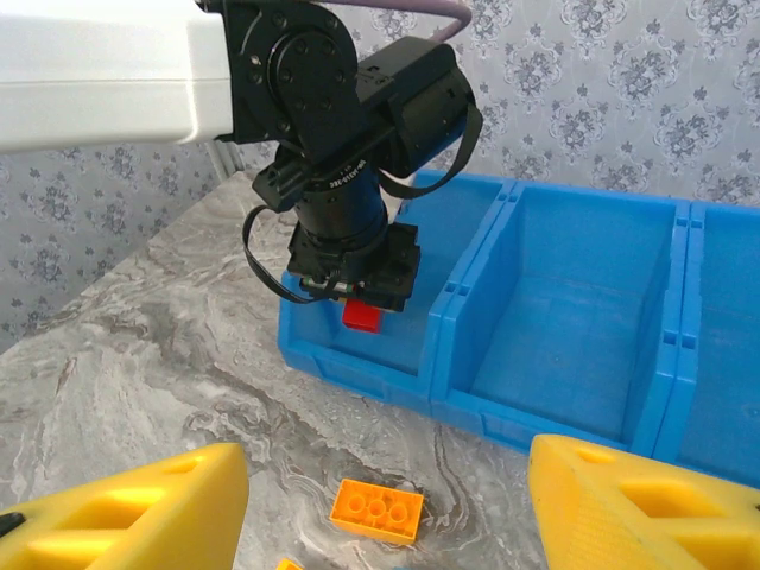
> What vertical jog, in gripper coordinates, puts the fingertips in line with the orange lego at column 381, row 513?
0.220 m down
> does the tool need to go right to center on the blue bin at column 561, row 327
yep
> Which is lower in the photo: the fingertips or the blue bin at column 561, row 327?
the fingertips
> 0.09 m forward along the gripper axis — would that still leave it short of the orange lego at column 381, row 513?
yep
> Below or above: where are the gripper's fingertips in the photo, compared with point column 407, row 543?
above
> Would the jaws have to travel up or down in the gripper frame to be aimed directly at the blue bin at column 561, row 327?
down
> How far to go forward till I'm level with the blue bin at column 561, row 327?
approximately 0.327 m
